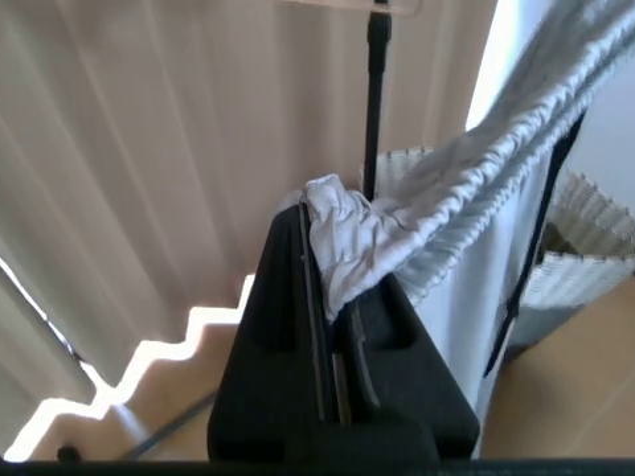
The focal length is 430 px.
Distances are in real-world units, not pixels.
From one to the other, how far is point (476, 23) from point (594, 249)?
26.95 inches

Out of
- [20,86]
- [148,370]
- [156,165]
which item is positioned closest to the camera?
[20,86]

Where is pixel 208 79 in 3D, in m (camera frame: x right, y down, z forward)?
(-0.208, -0.299, 0.797)

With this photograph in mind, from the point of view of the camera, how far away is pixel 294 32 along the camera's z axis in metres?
0.852

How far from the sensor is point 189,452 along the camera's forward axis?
986 millimetres

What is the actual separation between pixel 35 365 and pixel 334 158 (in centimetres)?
87.2

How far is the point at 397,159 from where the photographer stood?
3.230ft

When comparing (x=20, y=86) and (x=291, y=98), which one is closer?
(x=20, y=86)

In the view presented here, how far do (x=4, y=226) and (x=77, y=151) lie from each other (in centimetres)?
18.2

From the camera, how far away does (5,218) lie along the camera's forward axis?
0.693 m

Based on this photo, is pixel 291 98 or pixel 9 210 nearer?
pixel 9 210

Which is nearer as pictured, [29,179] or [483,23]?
[29,179]

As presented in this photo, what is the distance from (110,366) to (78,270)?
13.35 inches

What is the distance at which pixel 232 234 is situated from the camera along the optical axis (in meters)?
1.067

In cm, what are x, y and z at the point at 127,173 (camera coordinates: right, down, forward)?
(-36.6, -12.4, 79.7)

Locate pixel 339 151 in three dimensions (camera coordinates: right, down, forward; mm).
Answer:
(54, -229, 1144)

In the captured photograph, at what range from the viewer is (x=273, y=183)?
41.64 inches

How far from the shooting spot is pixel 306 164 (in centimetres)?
109.3

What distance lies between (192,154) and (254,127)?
15.1 cm

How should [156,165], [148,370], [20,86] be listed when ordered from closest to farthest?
[20,86], [156,165], [148,370]

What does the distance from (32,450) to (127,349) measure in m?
0.319

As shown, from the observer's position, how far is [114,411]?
3.398 ft

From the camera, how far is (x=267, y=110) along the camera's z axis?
922 mm
